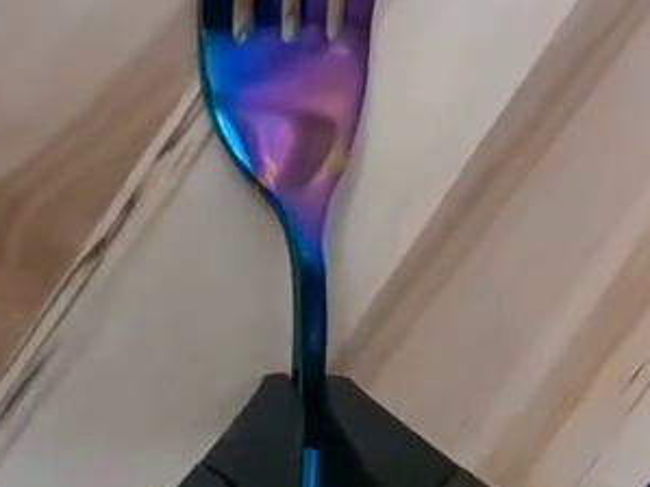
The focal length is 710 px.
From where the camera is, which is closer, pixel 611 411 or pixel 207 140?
pixel 207 140

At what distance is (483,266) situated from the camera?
4.17 inches

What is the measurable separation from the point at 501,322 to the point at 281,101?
0.051m

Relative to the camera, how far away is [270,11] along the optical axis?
81mm

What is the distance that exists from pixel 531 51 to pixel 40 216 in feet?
0.221

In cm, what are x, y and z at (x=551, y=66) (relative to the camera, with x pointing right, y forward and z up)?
(3.1, 10.2, 2.4)

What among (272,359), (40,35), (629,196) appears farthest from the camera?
(629,196)

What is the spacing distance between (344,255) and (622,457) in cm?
7.5

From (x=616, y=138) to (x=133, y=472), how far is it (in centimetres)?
8.5

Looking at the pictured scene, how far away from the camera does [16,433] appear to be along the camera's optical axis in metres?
0.081

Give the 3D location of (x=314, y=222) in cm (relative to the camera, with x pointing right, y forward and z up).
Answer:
(-0.2, 8.9, 0.2)

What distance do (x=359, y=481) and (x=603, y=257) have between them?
6.4cm

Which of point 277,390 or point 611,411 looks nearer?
point 277,390

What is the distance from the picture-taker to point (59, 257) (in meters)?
0.078

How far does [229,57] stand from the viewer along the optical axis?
0.260 ft

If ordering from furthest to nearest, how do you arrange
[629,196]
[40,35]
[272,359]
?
[629,196] > [272,359] > [40,35]

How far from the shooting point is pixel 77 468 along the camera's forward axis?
0.086m

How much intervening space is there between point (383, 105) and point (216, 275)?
0.099ft

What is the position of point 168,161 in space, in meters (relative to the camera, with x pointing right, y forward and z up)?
(-0.018, 0.081, 0.009)

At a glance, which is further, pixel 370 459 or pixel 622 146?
pixel 622 146

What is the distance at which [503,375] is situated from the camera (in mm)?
114

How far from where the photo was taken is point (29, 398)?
0.081m

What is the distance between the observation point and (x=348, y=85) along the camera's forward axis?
87 mm
